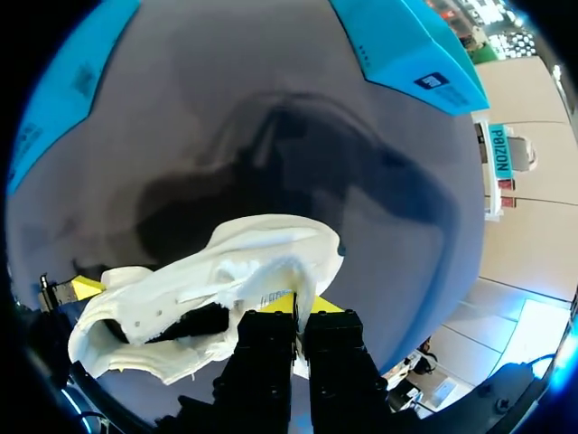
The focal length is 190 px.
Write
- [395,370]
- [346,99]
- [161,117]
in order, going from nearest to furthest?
1. [161,117]
2. [346,99]
3. [395,370]

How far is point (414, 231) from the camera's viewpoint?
29.4 cm

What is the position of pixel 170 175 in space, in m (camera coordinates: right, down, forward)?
(-0.132, -0.047, 0.154)

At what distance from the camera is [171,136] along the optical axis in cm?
14.8

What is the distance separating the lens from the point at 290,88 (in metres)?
0.189

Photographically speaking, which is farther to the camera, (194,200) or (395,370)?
(395,370)

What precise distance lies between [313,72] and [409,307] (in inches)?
17.74

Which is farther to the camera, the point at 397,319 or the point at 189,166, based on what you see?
the point at 397,319

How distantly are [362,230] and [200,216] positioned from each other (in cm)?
19.9

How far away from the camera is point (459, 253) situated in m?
0.405

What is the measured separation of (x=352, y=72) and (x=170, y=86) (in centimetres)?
25.5

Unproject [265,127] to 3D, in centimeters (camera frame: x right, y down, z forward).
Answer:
(-4.0, -10.2, 18.5)

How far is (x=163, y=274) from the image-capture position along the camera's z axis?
106mm

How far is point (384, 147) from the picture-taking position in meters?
0.250

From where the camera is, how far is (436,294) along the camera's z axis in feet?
1.216

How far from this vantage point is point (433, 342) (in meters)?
1.707

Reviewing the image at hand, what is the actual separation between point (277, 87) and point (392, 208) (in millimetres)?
232
